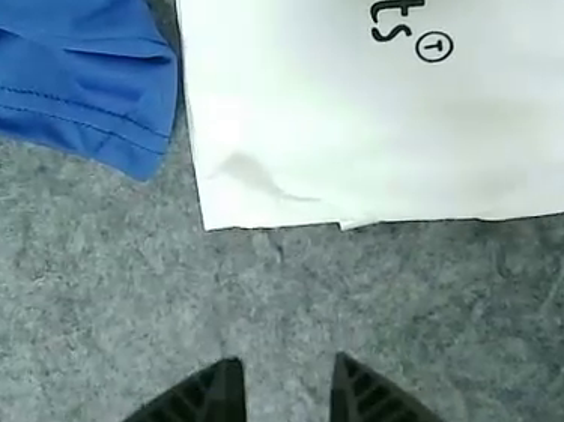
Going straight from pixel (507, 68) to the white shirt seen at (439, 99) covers 1.0 inches.
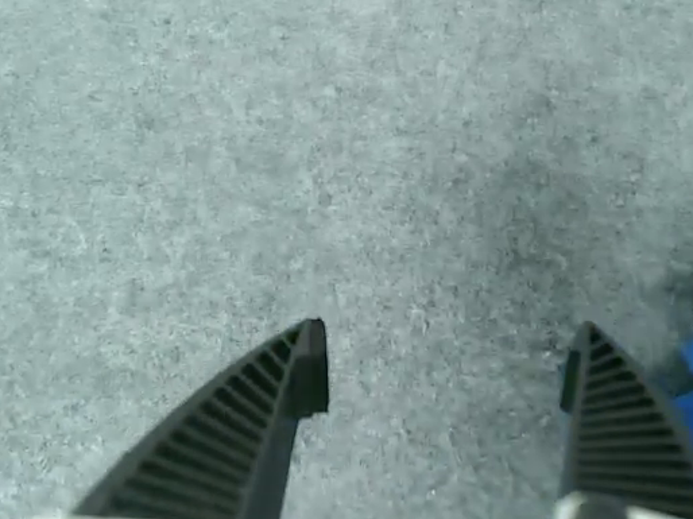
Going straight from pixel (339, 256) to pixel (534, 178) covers 4.5 inches.
